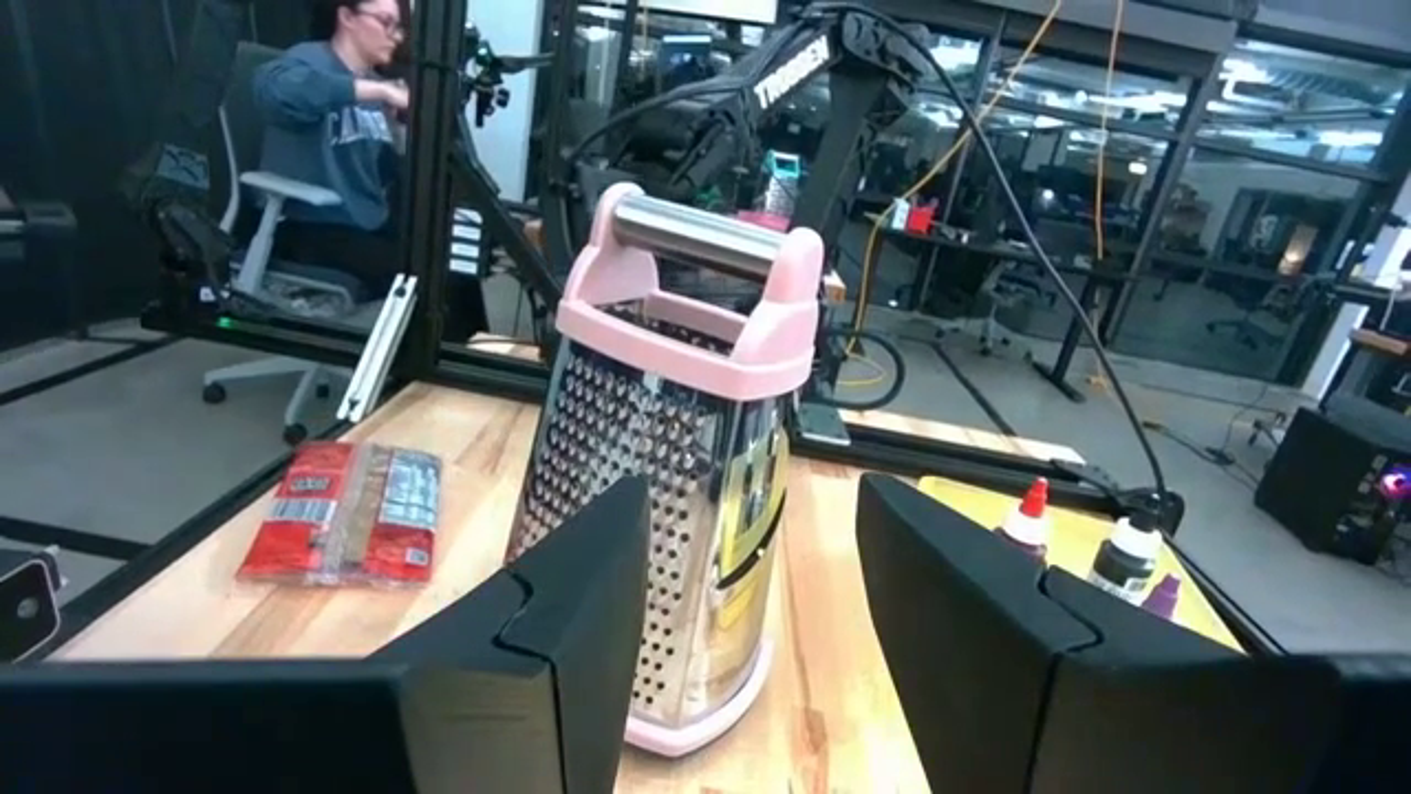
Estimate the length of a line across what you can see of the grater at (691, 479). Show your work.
Real size ≈ 12.4 cm
Edges: (536, 446), (784, 499)
Size in pixels = √((784 - 536)² + (499 - 446)²) = 254 px
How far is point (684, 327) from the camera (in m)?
0.384
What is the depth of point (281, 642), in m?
0.375
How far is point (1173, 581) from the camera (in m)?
0.372
